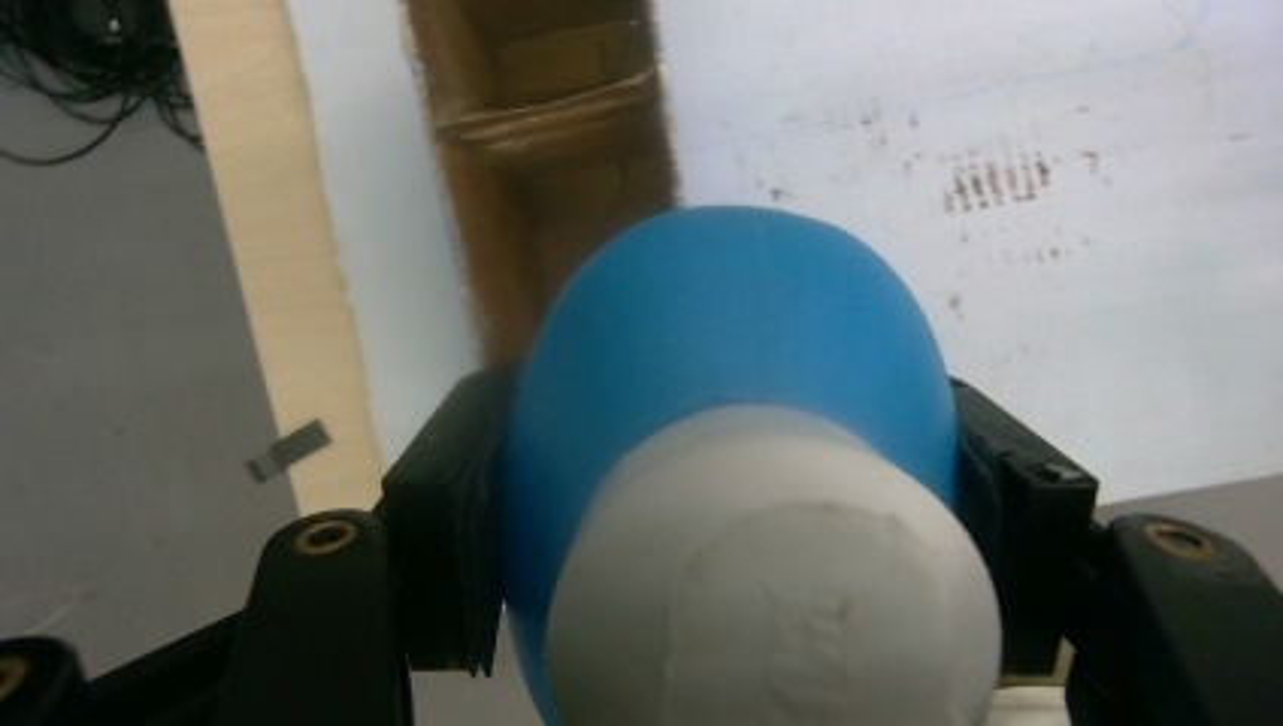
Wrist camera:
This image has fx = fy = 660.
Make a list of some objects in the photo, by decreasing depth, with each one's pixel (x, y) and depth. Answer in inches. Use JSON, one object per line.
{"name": "black cable", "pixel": [98, 62], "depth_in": 43.3}
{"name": "brown cardboard box", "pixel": [546, 125], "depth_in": 12.8}

